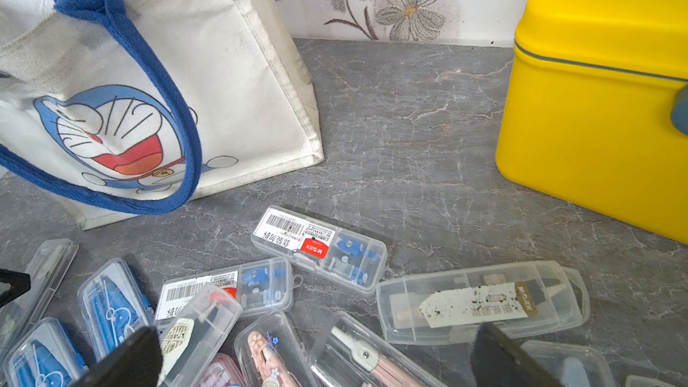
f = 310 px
Q1. Tell me: left or right, which way does the canvas bag at pixel (137, 97) have to move in this photo to be in line with the gripper?
A) right
B) left
A1. A)

Q2. Is the yellow box at pixel (635, 23) farther from the camera or closer to it than the canvas bag at pixel (137, 97)?
A) farther
B) closer
A2. B)

Q3. Which side of the yellow box at pixel (635, 23) are the jaws on in the picture, left or right?
A) right
B) left
A3. B)

Q4. In this photo, which way must the canvas bag at pixel (137, 97) travel vertically to reach the yellow box at pixel (635, 23): up or down?
A) down
B) up
A4. B)

